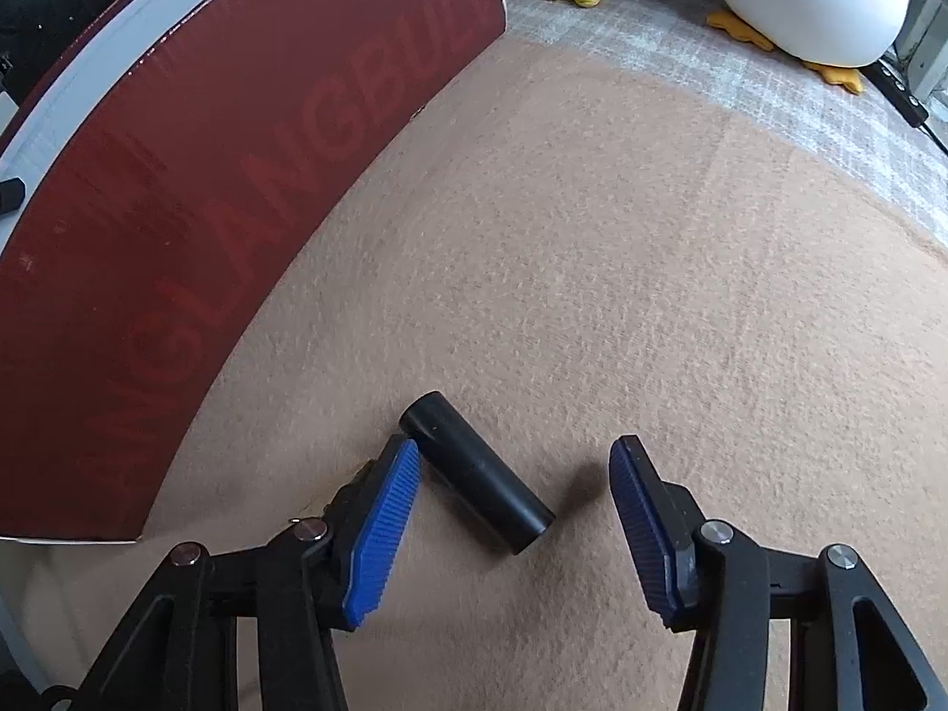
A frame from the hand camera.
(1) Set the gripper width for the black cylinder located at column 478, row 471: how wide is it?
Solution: Maybe 1.6 centimeters.
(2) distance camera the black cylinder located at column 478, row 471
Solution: I'd estimate 11.9 centimeters.
